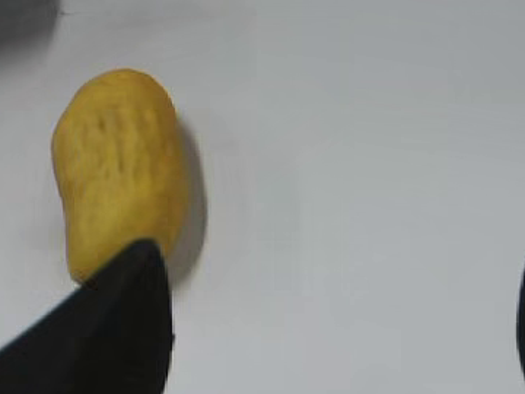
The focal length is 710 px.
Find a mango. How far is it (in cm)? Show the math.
Position in the image: (118, 172)
Edge pixels: (57, 182), (186, 162)
Size in pixels = sqrt((186 - 57)**2 + (182 - 162)**2) = 131 px
True size ~ 5.9 cm
Distance from the camera = focal length * true size / size in pixels = 710 * 5.9 / 131 = 32.0 cm
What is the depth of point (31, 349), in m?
0.09
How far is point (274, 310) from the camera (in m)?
0.34
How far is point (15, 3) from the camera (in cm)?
45.6
